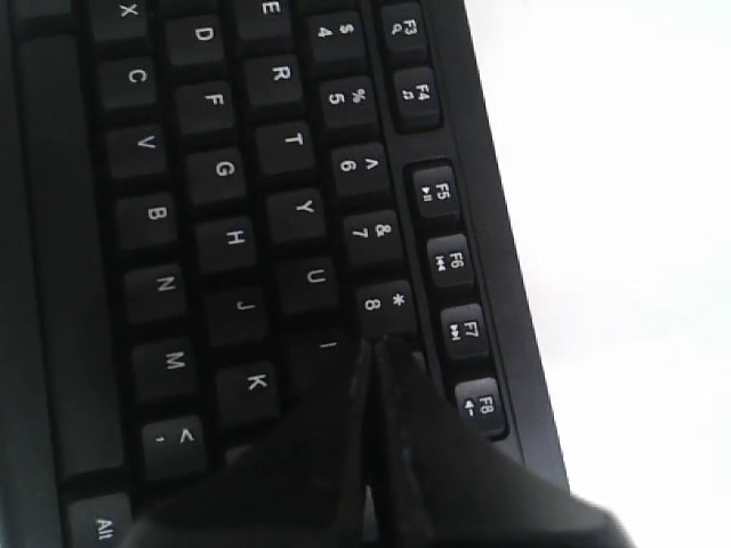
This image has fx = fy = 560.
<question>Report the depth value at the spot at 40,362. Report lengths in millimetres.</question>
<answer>About 144 millimetres.</answer>
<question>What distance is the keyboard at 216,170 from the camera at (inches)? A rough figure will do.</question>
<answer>That's 6 inches.</answer>
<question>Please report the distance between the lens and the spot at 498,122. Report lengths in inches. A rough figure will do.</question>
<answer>Roughly 7 inches from the viewpoint.</answer>
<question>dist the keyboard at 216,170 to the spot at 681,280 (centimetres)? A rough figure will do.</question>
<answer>Best guess: 14 centimetres.</answer>
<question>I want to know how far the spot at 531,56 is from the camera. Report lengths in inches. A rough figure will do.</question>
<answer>The depth is 7 inches.</answer>
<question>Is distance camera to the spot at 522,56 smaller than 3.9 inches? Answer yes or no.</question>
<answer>No</answer>
